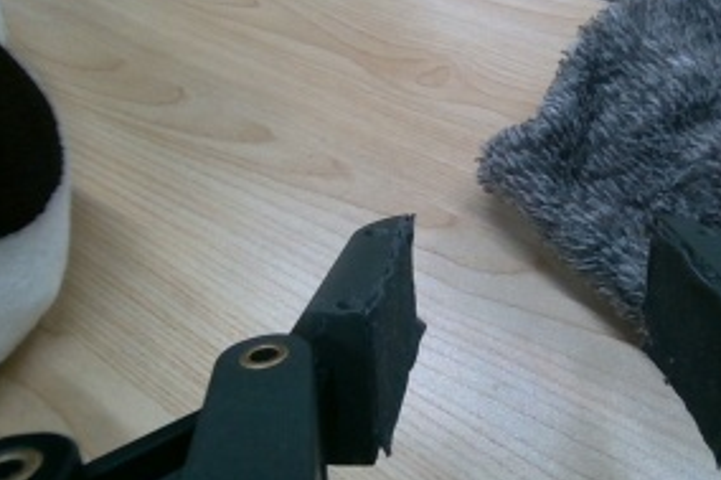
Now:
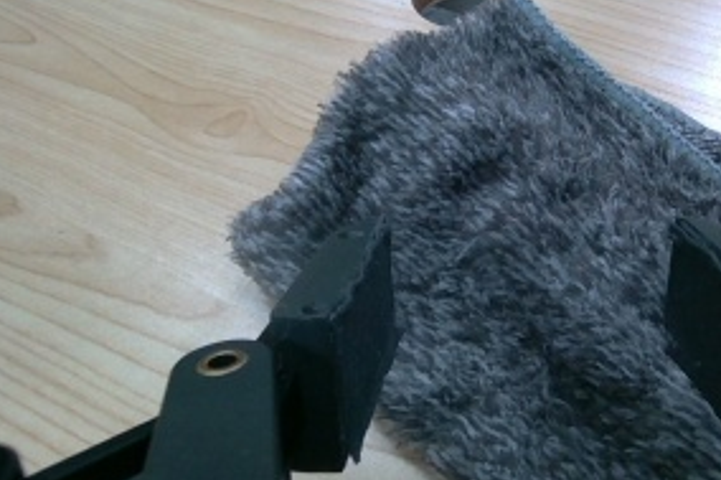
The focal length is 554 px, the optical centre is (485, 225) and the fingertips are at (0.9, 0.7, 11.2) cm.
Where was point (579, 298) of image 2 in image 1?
out of view
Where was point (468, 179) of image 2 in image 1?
[686, 117]
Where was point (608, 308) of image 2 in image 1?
out of view
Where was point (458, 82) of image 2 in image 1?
[673, 39]
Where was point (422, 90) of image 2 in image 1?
[648, 43]
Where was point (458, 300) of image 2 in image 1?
[672, 217]
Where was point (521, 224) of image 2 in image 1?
out of view
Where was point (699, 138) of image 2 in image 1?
out of view
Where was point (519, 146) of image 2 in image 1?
out of view
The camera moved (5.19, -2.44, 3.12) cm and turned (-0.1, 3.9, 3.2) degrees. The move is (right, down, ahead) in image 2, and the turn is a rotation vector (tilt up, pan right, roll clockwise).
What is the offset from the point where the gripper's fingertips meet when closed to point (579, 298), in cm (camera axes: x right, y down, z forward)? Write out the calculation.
Match in image 1: out of view, so can't triangulate
Depth by eye ≈ 12.7 cm
Right of the camera = (x - centre x) × depth / focal length = (579 - 485) × 12.7 / 554 = 2.2 cm
Down from the camera = (y - centre y) × depth / focal length = (298 - 225) × 12.7 / 554 = 1.7 cm
Offset = (right, down, depth) - fingertips = (2.2, 1.7, 12.7) - (0.9, 0.7, 11.2) = (1.3, 1.0, 1.5) cm
Between the fingers? maybe
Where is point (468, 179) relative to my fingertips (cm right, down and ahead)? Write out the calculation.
Match in image 1: (686, 117)
Lens distortion: small
Corrected for the turn = (686, 117) rotated by (0.1, -3.9, -3.2) degrees = (638, 109)
Parallax in x = 638 - 468 = 170 px
Pixels from centre = 638 - 485 = 153 px
Depth = (focal length × move right - pixels from centre × move ahead) / parallax = (554 × 5.19 - 153 × 3.12) / 170 = (2875.26 - 477.36) / 170 = 2397.9 / 170 = 14.1 cm
Right of the camera = (x - centre x) × depth / focal length = (468 - 485) × 14.1 / 554 = -0.4 cm
Down from the camera = (y - centre y) × depth / focal length = (179 - 225) × 14.1 / 554 = -1.2 cm
Offset = (right, down, depth) - fingertips = (-0.4, -1.2, 14.1) - (0.9, 0.7, 11.2) = (-1.3, -1.9, 2.9) cm
Between the fingers? no
